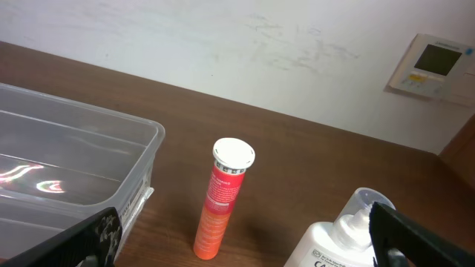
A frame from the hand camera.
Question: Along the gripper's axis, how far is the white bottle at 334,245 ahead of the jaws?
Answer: Along where the gripper points, the separation between its tips and the white bottle at 334,245 is 62 mm.

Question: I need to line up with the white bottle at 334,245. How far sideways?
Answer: Seen from the wrist camera, the white bottle at 334,245 is offset from the fingertips by 77 mm right.

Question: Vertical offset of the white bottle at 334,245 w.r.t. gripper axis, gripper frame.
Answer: In the eye-in-hand camera, the up/down gap between the gripper's aim and the white bottle at 334,245 is 86 mm down.

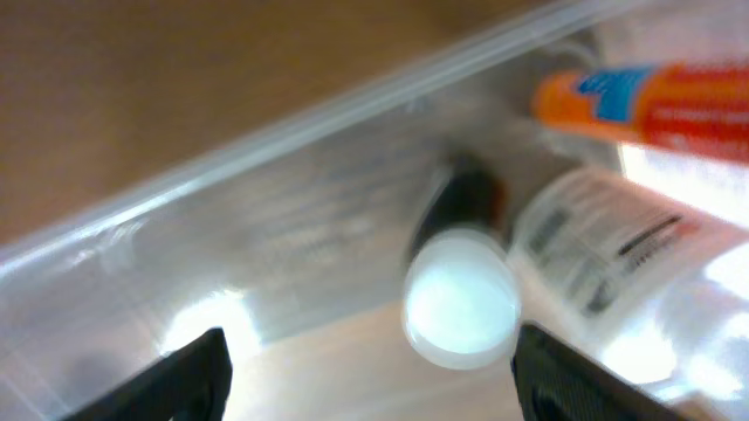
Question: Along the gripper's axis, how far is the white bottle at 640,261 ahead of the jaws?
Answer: Along where the gripper points, the separation between its tips and the white bottle at 640,261 is 35 mm.

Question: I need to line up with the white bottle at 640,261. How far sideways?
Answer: Seen from the wrist camera, the white bottle at 640,261 is offset from the fingertips by 90 mm right.

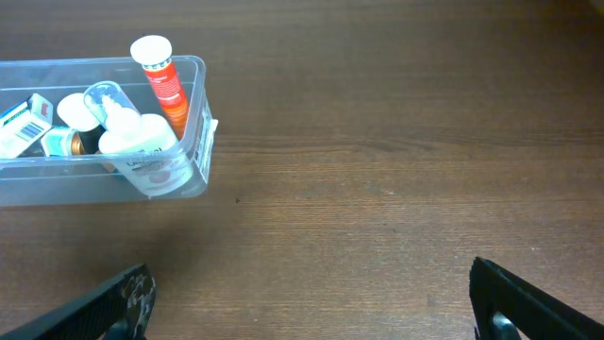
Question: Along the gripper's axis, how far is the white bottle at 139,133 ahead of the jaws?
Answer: Along where the gripper points, the separation between its tips and the white bottle at 139,133 is 182 mm.

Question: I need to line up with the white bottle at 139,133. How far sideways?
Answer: Seen from the wrist camera, the white bottle at 139,133 is offset from the fingertips by 141 mm left.

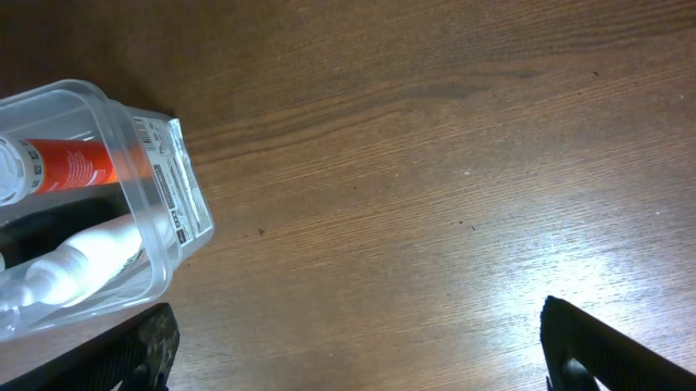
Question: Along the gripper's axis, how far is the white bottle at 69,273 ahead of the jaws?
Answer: Along where the gripper points, the separation between its tips and the white bottle at 69,273 is 83 mm.

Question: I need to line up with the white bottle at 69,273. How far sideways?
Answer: Seen from the wrist camera, the white bottle at 69,273 is offset from the fingertips by 152 mm left.

